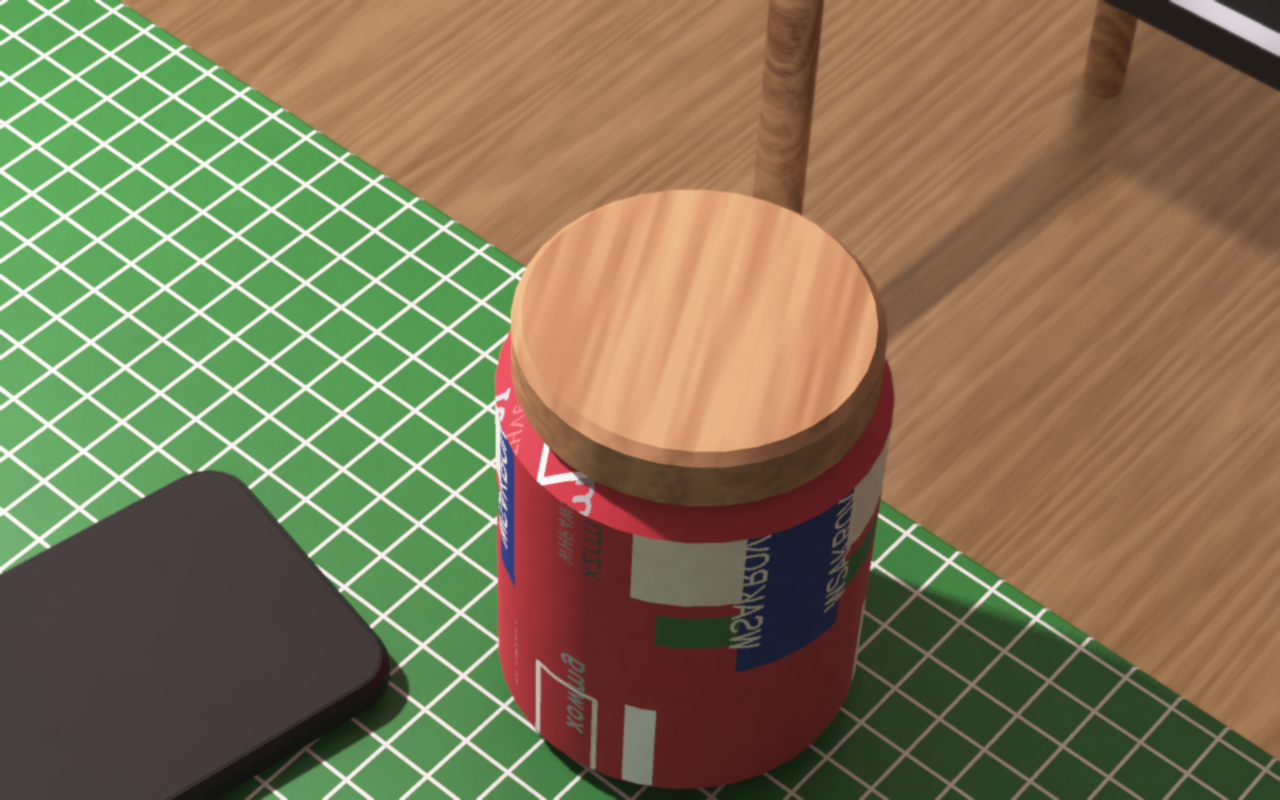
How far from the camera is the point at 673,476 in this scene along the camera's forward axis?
50.8 centimetres

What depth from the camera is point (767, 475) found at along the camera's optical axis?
511 mm

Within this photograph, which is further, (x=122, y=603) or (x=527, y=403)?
(x=122, y=603)

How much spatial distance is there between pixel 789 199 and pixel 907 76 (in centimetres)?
38.1

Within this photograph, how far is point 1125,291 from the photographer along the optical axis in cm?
176.4

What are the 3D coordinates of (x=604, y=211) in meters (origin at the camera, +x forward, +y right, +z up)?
(0.545, -0.007, 0.036)

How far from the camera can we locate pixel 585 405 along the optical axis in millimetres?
512

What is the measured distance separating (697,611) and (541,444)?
43 mm

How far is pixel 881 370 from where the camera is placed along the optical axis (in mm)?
524

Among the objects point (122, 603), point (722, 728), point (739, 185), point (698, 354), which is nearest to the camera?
point (698, 354)

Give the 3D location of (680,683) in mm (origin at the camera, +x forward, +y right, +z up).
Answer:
(551, 8, -55)

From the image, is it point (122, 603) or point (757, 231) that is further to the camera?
point (122, 603)

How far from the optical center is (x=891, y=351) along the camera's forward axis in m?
1.73

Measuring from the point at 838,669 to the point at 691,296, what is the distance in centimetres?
9.2

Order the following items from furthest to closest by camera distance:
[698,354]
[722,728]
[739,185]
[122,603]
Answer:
[739,185] → [122,603] → [722,728] → [698,354]

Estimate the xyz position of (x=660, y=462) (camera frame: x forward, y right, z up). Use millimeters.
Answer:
(506, 4, -11)

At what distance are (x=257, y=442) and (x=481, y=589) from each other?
6.6 cm

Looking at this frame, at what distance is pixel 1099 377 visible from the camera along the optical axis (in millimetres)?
1716

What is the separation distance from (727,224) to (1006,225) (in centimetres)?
127.6

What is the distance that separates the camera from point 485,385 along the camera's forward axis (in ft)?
2.15

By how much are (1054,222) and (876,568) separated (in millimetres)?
1205

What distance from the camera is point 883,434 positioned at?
0.54 m

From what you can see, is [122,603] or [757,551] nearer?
[757,551]
